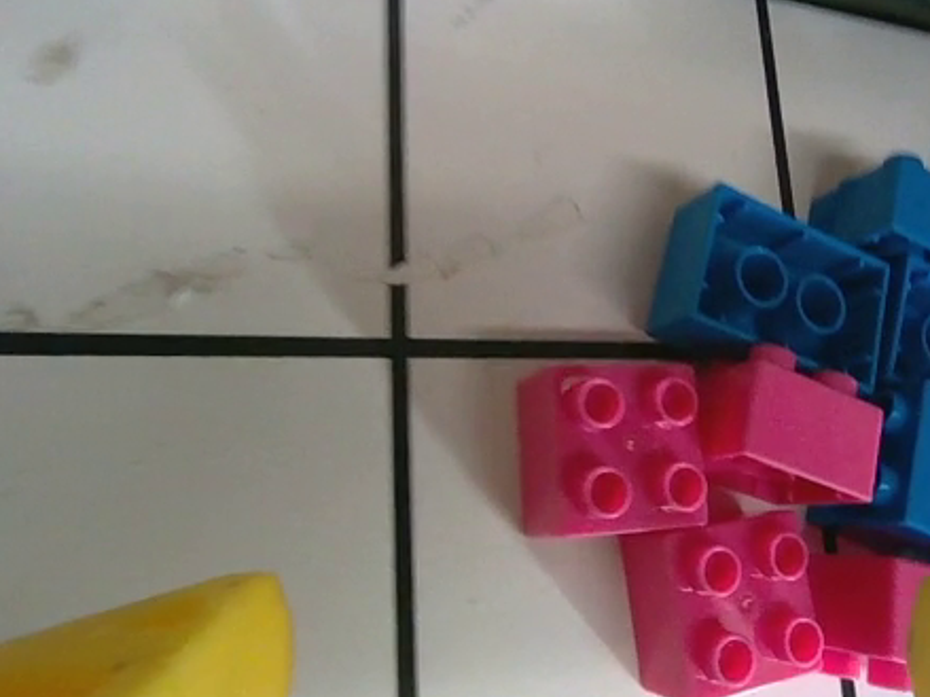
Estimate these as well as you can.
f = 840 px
1. Pushing the blue lego near [750, 274] away from the blue brick near [897, 208]: right or left, camera view?
(A) right (B) left
B
2. Turned a quarter turn counterclockwise, would the pink brick near [611, 454] sit above the blue brick near [897, 208] in the picture?
(A) no (B) yes
A
3. Trimming the image from the top edge downward, which of the blue brick near [897, 208] or the pink brick near [611, 454] stays visible longer?
(A) the blue brick (B) the pink brick
B
4. To set a cup down as far from the pink brick near [611, 454] as possible, which side of the image should it go on, left or right?
(A) left (B) right
A
